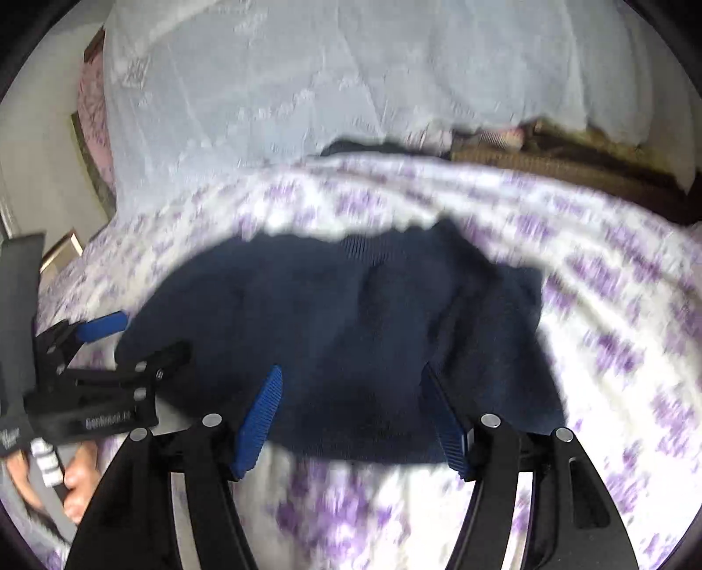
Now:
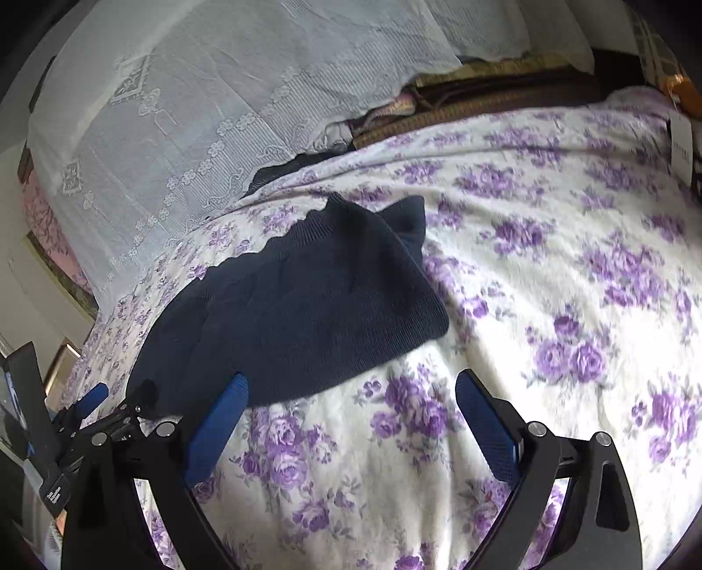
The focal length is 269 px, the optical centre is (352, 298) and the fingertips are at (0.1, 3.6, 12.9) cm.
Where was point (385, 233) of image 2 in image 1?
[515, 298]
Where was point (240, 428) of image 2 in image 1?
[278, 470]
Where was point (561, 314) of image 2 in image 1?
[628, 449]
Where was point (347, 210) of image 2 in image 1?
[463, 244]
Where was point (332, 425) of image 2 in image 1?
[413, 507]
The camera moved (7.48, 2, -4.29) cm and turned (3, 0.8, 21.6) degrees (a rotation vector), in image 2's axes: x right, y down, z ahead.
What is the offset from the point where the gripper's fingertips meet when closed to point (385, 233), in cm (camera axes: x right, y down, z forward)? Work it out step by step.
Same point in image 1: (515, 298)
Lens distortion: too large to triangulate
Estimated depth ≈ 19.2 cm
Right of the camera ≈ 2.4 cm
Down from the camera ≈ -4.8 cm
Offset = (right, down, depth) - fingertips = (2.4, -4.8, 19.2) - (0.1, 3.6, 12.9) = (2.3, -8.4, 6.3) cm
Between the fingers? no
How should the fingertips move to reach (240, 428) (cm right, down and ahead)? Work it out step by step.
Same point in image 1: (278, 470)
Lens distortion: too large to triangulate
Estimated depth ≈ 15.6 cm
Right of the camera ≈ -7.6 cm
Down from the camera ≈ 8.8 cm
Offset = (right, down, depth) - fingertips = (-7.6, 8.8, 15.6) - (0.1, 3.6, 12.9) = (-7.7, 5.2, 2.7) cm
Between the fingers? no
